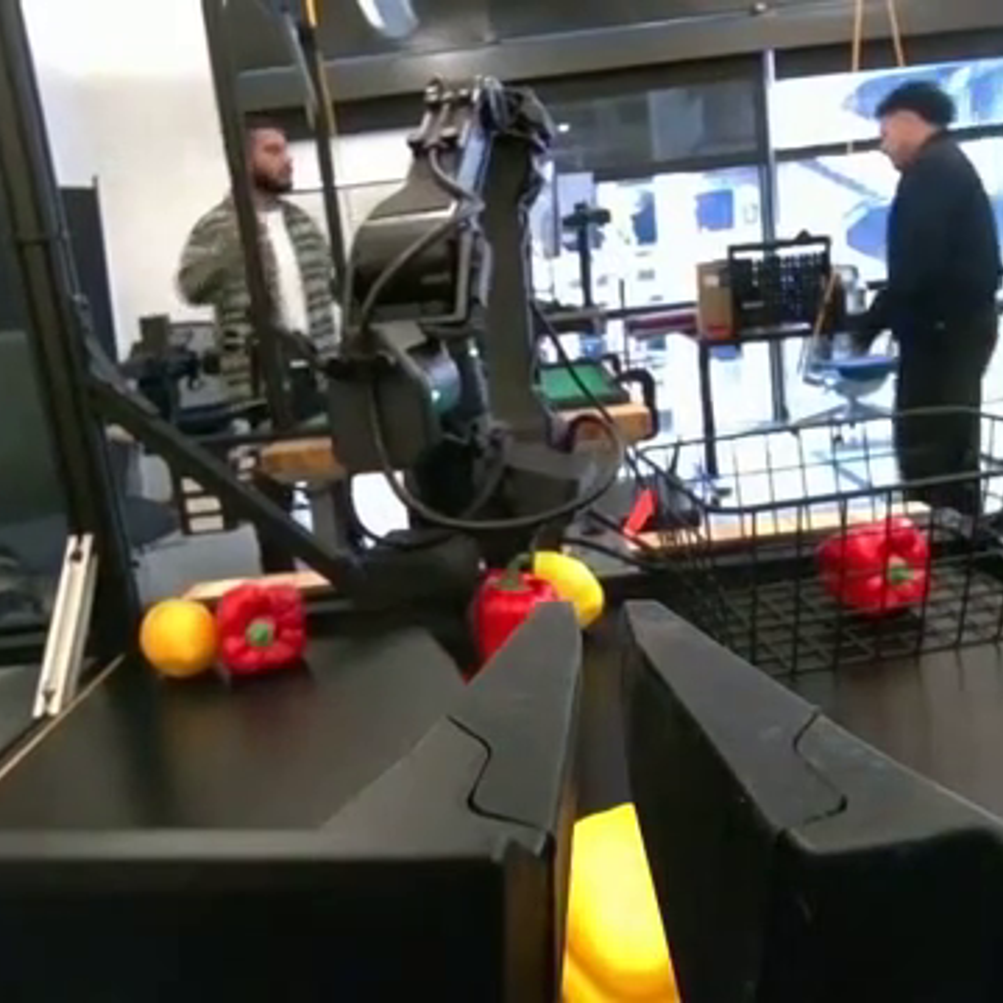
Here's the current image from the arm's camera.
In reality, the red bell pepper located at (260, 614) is 6.4 cm wide.
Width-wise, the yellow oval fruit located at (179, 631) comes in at 5.6 cm.
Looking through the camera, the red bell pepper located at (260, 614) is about 68.9 cm away.
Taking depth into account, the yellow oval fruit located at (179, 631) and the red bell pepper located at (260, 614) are 6.0 cm apart.
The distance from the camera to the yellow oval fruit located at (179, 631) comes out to 68.1 cm.
